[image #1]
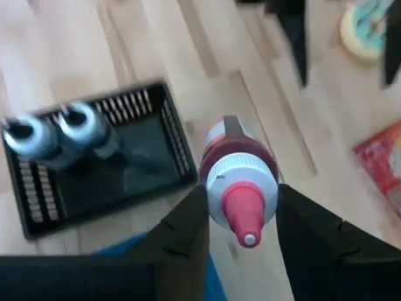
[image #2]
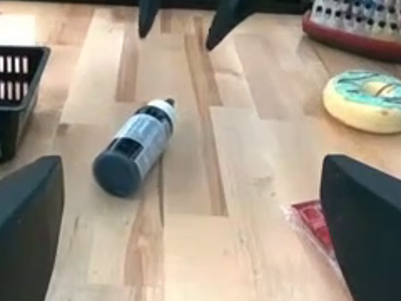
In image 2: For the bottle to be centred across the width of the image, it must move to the right.
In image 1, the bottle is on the left.
